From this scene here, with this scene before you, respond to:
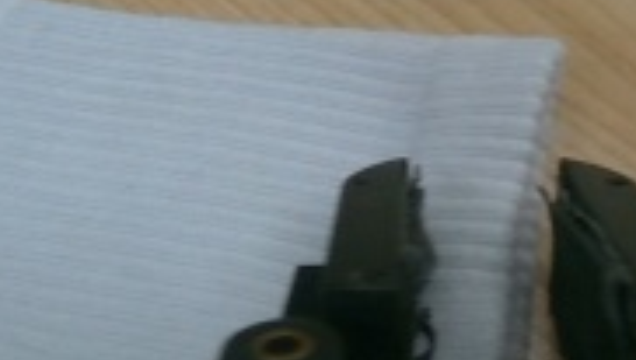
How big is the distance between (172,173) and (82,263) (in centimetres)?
2.3

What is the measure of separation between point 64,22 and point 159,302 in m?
0.064

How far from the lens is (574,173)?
0.088 metres

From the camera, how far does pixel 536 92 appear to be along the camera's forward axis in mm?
98

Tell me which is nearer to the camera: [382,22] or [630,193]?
[630,193]

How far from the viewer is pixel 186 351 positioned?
9.5 cm

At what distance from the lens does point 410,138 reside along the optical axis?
0.102 meters

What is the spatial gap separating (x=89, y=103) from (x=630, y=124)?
0.089 metres

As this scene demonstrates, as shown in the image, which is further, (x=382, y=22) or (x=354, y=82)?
(x=382, y=22)

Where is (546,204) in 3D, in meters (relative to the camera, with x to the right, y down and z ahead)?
(0.029, 0.003, 0.094)

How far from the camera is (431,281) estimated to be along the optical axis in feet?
0.302

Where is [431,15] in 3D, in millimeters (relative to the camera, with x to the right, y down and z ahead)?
(21, -30, 135)

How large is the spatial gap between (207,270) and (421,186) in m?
0.029

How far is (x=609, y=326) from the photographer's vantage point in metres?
0.072

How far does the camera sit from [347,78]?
112 mm

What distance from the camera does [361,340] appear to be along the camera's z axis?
0.238 feet

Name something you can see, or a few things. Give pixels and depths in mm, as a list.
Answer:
- ribbed cuff (204, 197): 114 mm
